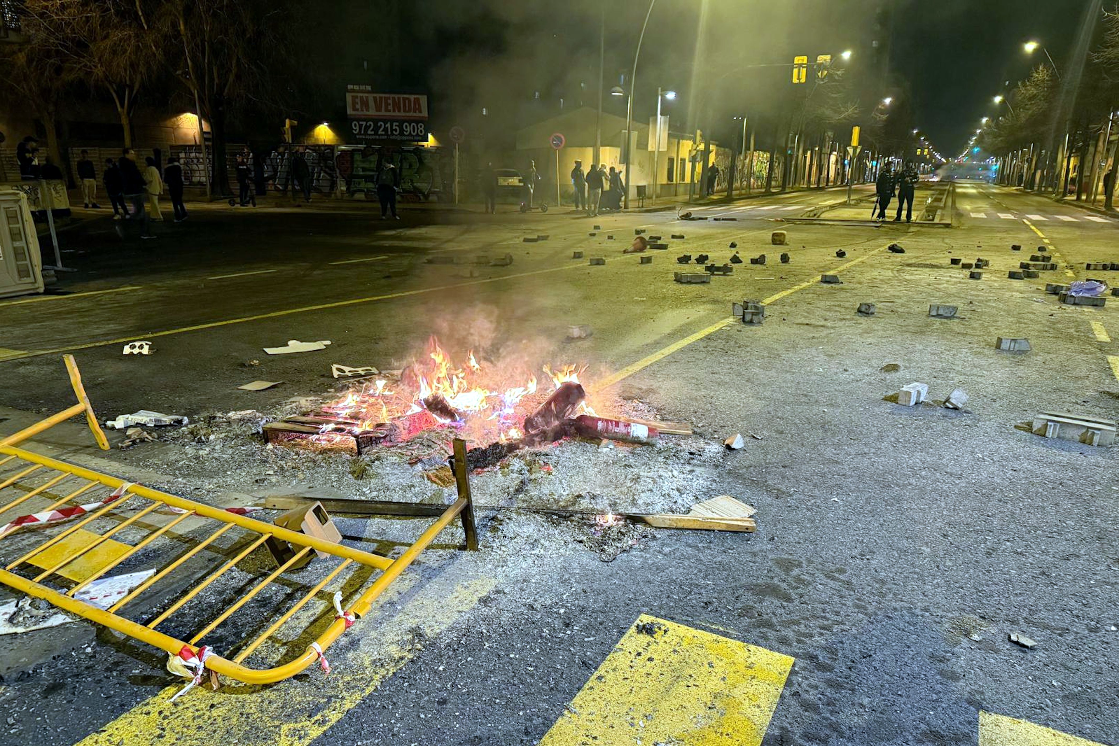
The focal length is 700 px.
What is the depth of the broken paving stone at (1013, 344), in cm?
554.7
